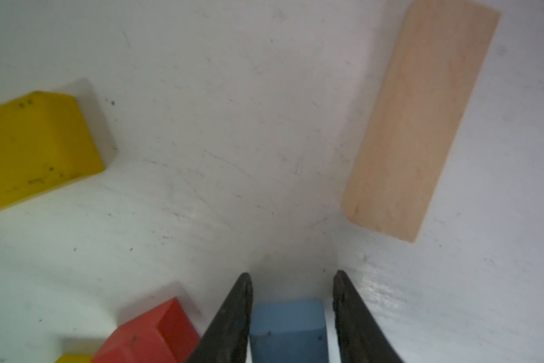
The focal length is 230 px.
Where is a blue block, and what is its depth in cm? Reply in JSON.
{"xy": [288, 326], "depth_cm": 8.3}
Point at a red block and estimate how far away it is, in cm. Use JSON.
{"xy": [158, 337], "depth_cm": 8.4}
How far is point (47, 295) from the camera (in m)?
0.094
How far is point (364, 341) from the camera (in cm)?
6.2
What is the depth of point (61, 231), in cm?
9.1
